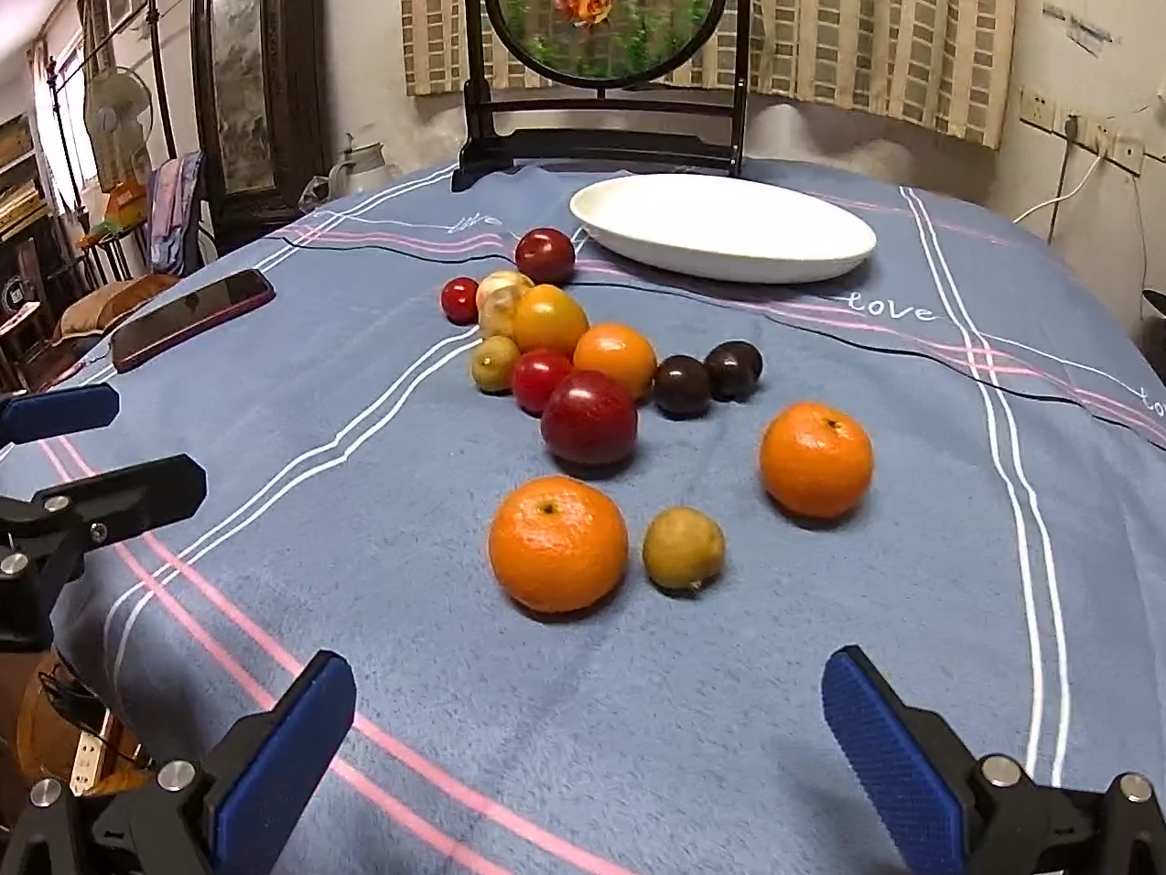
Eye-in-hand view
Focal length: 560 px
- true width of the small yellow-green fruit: 2.8 centimetres
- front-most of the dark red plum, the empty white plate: The dark red plum
